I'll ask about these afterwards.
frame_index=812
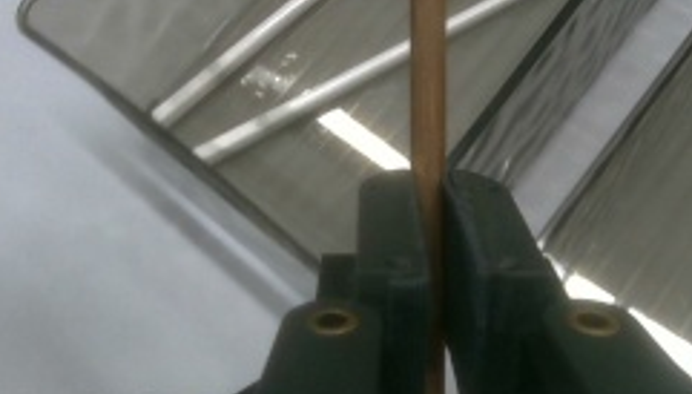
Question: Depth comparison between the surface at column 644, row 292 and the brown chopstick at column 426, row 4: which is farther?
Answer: surface at column 644, row 292

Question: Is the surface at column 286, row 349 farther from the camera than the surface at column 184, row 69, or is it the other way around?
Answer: surface at column 184, row 69

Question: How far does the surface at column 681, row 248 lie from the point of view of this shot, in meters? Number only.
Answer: 0.202

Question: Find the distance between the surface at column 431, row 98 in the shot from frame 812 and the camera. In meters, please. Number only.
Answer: 0.087

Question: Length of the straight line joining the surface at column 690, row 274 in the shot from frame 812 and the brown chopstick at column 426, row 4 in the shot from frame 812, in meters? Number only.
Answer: 0.158

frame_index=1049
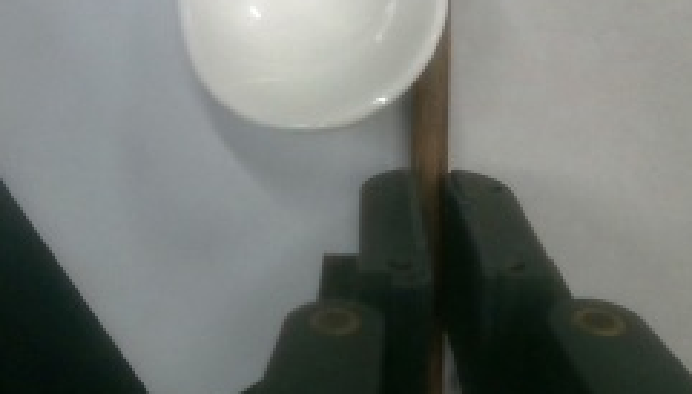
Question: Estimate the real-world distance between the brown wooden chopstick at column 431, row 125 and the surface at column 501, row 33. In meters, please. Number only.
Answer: 0.022

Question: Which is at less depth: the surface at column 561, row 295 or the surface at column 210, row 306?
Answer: surface at column 561, row 295

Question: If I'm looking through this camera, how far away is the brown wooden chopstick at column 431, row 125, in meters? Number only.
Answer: 0.106

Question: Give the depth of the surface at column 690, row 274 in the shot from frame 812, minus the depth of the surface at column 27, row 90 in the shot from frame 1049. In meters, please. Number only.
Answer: 0.079

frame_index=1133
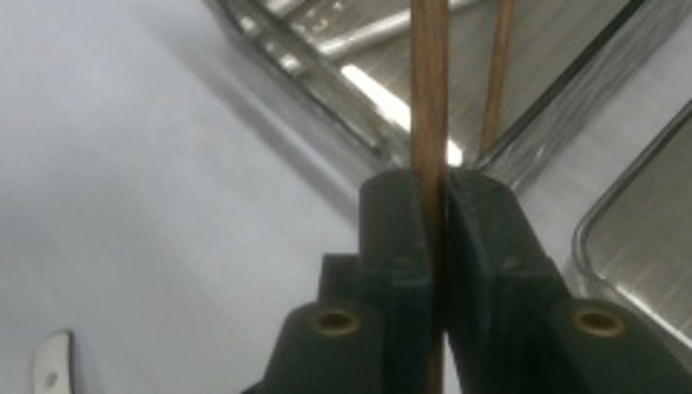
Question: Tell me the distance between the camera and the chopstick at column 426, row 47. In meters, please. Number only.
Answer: 0.089

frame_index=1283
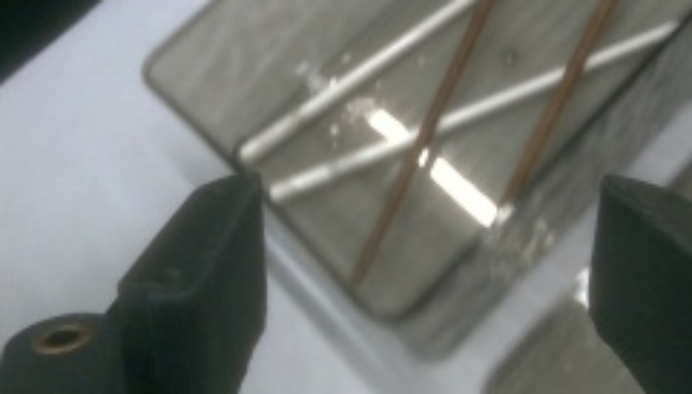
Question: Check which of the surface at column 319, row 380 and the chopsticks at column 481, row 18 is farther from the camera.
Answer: chopsticks at column 481, row 18

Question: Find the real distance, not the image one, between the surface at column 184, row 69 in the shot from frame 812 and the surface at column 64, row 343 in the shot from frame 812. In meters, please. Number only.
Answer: 0.120

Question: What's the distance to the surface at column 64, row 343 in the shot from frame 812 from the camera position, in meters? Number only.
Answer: 0.246

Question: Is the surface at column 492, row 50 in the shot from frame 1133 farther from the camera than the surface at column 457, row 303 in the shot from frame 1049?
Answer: yes

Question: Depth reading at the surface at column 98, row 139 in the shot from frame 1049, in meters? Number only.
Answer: 0.119

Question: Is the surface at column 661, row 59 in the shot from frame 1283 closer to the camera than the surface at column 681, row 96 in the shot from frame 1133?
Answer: yes

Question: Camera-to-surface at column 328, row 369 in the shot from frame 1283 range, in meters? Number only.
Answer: 0.260

